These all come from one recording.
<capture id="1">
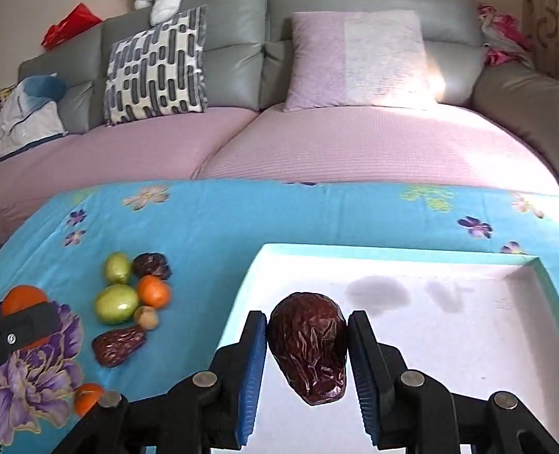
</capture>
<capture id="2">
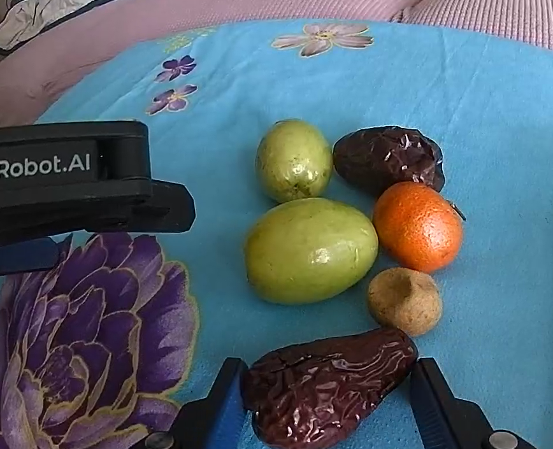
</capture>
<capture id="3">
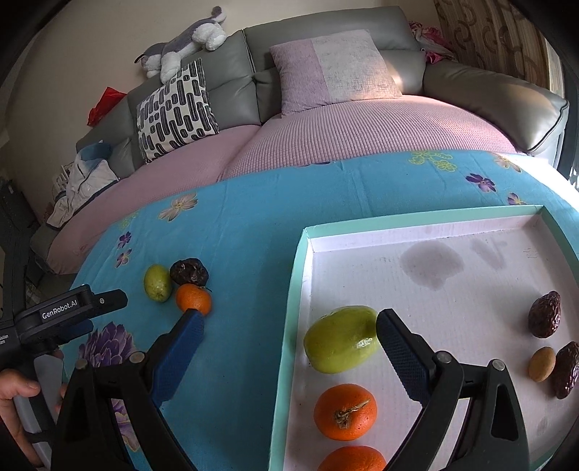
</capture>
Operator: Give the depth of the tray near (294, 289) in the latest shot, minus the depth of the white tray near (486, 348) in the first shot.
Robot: -0.054 m
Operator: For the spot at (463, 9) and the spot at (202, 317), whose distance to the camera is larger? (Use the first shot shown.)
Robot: The spot at (463, 9)
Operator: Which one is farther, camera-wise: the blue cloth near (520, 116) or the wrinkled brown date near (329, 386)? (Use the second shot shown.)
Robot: The blue cloth
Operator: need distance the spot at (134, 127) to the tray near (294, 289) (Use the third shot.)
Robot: 1.424 m
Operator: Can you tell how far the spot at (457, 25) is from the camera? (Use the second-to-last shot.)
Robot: 0.345 m
